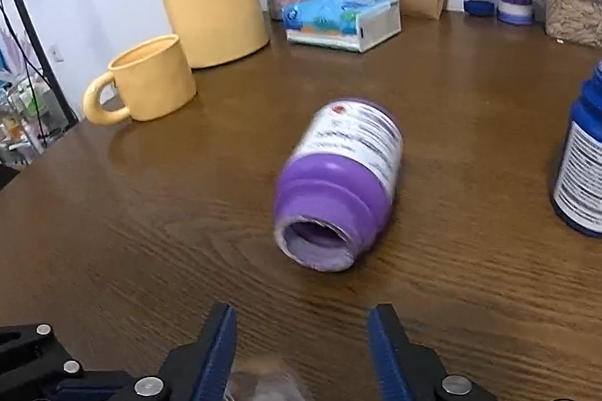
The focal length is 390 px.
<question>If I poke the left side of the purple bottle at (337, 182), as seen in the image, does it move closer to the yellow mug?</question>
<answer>no</answer>
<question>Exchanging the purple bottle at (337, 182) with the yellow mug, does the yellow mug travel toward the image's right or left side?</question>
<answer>right</answer>
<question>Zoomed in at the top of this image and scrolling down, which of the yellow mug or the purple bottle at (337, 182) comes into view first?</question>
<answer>the yellow mug</answer>
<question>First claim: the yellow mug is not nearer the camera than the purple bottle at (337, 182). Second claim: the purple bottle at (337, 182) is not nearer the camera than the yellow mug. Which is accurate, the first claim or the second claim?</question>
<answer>the first claim</answer>
